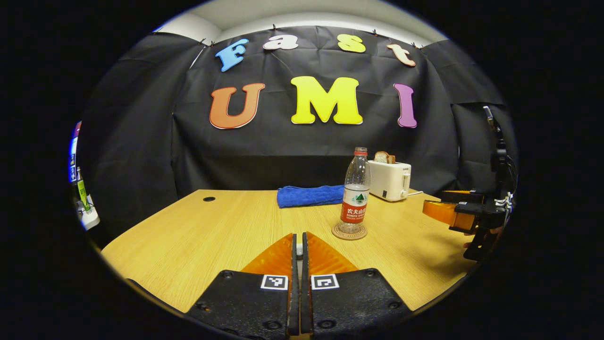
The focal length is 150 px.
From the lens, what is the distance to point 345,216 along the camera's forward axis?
30.4 centimetres

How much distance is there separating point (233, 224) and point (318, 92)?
26.88 inches

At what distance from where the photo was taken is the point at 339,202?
19.72 inches

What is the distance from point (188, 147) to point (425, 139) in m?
1.281

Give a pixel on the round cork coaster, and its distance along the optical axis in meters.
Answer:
(349,233), 0.302 meters

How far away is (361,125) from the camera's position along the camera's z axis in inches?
24.52

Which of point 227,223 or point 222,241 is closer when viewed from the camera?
point 222,241

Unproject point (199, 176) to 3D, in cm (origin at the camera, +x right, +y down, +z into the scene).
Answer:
(-54.1, 2.7, 65.9)

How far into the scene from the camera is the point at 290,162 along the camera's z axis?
2.092 feet

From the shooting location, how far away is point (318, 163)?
644 mm

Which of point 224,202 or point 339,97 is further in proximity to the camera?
point 339,97

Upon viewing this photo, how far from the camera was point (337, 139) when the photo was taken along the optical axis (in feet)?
2.075

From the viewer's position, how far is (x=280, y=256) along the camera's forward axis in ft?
0.340

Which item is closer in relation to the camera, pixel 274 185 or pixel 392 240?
pixel 392 240

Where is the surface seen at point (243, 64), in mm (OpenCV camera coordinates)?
(-336, -710, 599)

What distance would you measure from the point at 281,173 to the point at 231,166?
0.234 meters

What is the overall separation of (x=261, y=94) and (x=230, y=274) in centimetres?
76.2

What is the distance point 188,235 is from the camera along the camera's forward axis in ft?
0.803
